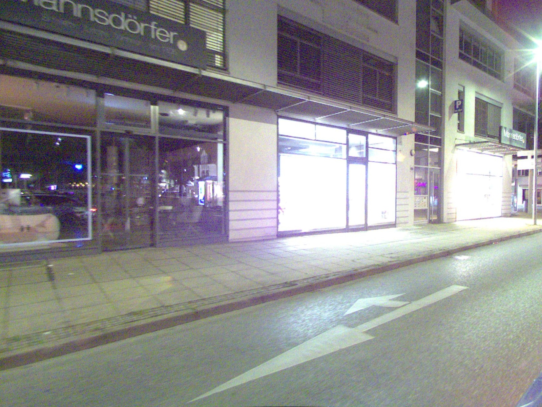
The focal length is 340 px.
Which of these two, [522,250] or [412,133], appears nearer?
[522,250]

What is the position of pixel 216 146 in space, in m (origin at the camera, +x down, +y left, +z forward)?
(-1.88, 1.88, 11.63)

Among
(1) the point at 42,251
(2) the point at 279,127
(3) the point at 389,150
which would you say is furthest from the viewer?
(3) the point at 389,150

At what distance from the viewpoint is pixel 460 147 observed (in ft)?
54.3

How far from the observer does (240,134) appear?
9093 millimetres

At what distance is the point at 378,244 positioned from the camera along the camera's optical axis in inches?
355

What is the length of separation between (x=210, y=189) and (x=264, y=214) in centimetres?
251

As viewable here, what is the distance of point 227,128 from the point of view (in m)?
8.78

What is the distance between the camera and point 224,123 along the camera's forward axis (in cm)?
886

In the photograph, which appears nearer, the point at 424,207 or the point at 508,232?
the point at 508,232

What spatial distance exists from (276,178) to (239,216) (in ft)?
5.24

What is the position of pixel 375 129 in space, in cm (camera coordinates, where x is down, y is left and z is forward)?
(-266, -393, 1246)

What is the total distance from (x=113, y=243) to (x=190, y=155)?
5.56 meters

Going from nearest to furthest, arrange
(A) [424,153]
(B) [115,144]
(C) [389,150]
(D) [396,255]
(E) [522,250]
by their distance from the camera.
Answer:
(D) [396,255] < (E) [522,250] < (B) [115,144] < (C) [389,150] < (A) [424,153]

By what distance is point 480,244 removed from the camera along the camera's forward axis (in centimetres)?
967

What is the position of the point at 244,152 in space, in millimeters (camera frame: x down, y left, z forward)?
(-1346, 728, 9185)

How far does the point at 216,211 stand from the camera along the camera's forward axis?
34.4 feet

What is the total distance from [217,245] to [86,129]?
12.1ft

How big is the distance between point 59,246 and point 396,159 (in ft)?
38.1

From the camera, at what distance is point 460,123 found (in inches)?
670

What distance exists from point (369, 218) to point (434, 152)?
6079 millimetres

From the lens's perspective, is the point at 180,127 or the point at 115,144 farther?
the point at 115,144

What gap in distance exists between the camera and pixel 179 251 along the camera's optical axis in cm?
749
